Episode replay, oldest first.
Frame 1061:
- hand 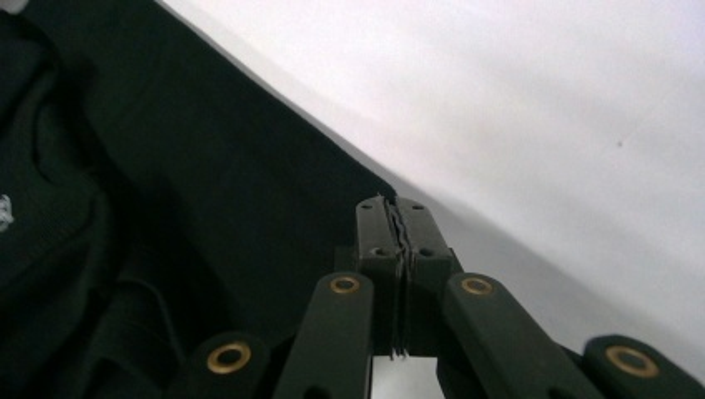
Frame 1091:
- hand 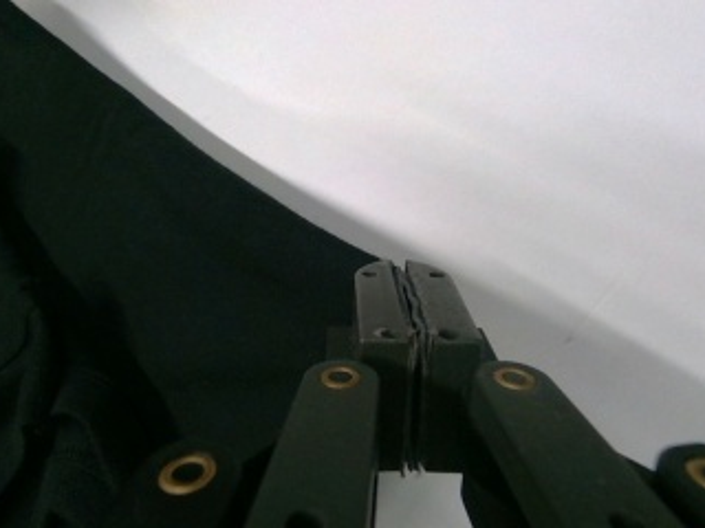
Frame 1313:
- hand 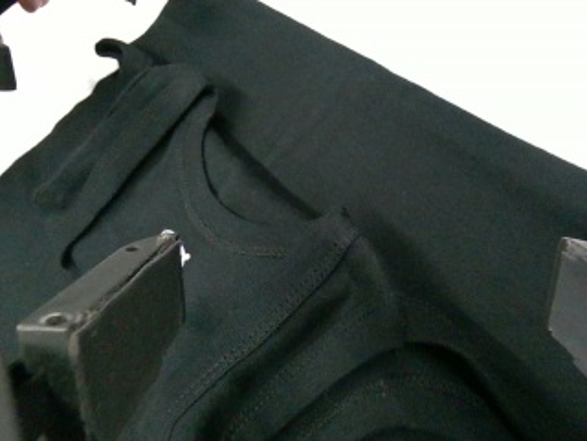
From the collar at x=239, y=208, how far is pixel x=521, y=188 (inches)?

around 5.1 inches

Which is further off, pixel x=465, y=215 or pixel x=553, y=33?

pixel x=553, y=33

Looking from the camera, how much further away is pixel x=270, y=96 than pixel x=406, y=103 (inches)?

around 1.6 inches

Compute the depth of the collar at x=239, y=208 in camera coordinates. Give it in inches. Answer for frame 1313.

around 8.0 inches

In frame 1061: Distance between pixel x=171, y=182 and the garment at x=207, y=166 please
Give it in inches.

around 0.8 inches

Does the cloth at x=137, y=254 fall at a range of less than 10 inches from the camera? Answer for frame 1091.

yes

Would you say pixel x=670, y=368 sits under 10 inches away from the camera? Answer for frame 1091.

yes

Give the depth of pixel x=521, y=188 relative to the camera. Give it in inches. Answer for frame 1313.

around 6.0 inches

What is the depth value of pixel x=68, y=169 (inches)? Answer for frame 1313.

around 10.0 inches

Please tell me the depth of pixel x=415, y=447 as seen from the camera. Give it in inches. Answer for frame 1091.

around 3.2 inches

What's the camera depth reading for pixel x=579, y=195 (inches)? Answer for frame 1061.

around 4.4 inches

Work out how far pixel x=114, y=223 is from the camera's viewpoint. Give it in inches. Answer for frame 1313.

around 9.1 inches

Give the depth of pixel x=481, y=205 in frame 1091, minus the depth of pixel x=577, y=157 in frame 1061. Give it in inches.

2.1 inches

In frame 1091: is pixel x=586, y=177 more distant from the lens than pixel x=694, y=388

yes

